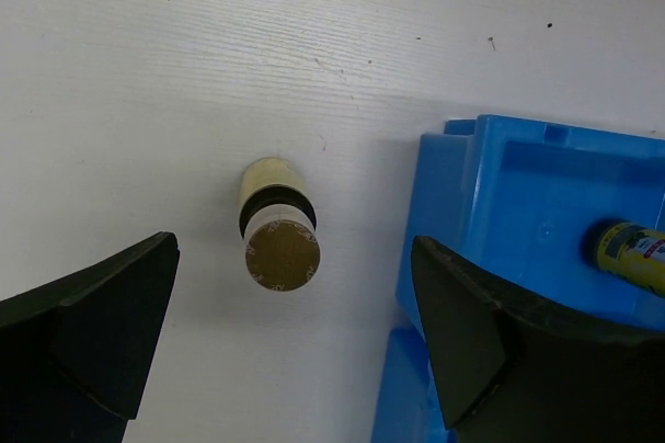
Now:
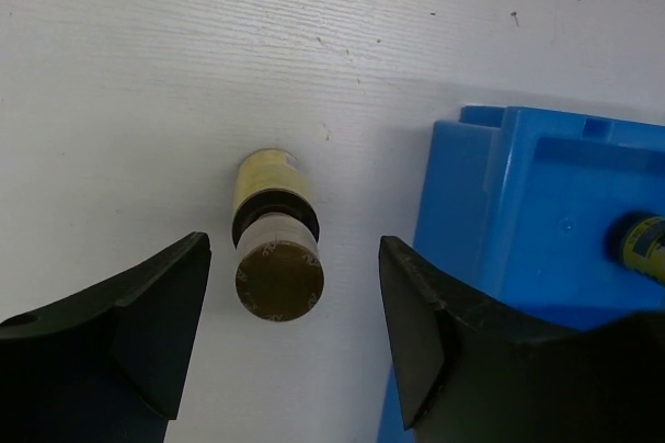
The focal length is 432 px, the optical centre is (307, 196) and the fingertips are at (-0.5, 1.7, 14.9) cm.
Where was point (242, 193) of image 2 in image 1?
[247, 192]
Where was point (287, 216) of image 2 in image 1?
[288, 205]
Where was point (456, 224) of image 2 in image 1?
[439, 225]
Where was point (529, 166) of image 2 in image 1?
[499, 169]
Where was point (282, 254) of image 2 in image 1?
[285, 231]
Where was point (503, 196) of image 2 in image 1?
[476, 199]
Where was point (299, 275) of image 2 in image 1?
[299, 249]
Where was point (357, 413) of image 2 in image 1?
[351, 412]
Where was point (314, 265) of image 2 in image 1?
[312, 242]
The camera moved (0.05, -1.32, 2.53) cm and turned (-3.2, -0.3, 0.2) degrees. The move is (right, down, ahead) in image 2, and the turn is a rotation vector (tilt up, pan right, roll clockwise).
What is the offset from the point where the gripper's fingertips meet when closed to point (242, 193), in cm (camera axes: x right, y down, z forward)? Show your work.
Match in image 1: (247, 192)
Lens distortion: small
With the camera's turn undone = (247, 192) rotated by (3.2, 0.3, -0.2) degrees = (249, 168)
Disparity in y = 168 − 193 = -25 px
Pixels from centre = 168 − 196 = -28 px
Depth = (focal length × move down − pixels from centre × move ahead) ÷ disparity = (432 × (-1.32) − (-28) × 2.53) ÷ (-25) = (-570.24 − (-70.84)) ÷ (-25) = -499.4 ÷ (-25) = 20.0 cm
Right of the camera = (x − centre x) × depth ÷ focal length = (242 − 307) × 20.0 ÷ 432 = -3.0 cm
Down from the camera = (y − centre y) × depth ÷ focal length = (193 − 196) × 20.0 ÷ 432 = -0.1 cm
Offset = (right, down, depth) − fingertips = (-3.0, -0.1, 20.0) − (-0.5, 1.7, 14.9) = (-2.5, -1.8, 5.1) cm
Between the fingers? no
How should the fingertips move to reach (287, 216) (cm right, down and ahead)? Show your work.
Match in image 1: (288, 205)
Lens distortion: small
With the camera's turn undone = (288, 205) rotated by (3.2, 0.3, -0.2) degrees = (290, 181)
Disparity in y = 181 − 216 = -35 px
Pixels from centre = 181 − 196 = -15 px
Depth = (focal length × move down − pixels from centre × move ahead) ÷ disparity = (432 × (-1.32) − (-15) × 2.53) ÷ (-35) = (-570.24 − (-37.95)) ÷ (-35) = -532.29 ÷ (-35) = 15.2 cm
Right of the camera = (x − centre x) × depth ÷ focal length = (287 − 307) × 15.2 ÷ 432 = -0.7 cm
Down from the camera = (y − centre y) × depth ÷ focal length = (216 − 196) × 15.2 ÷ 432 = 0.7 cm
Offset = (right, down, depth) − fingertips = (-0.7, 0.7, 15.2) − (-0.5, 1.7, 14.9) = (-0.2, -1.0, 0.3) cm
Between the fingers? maybe
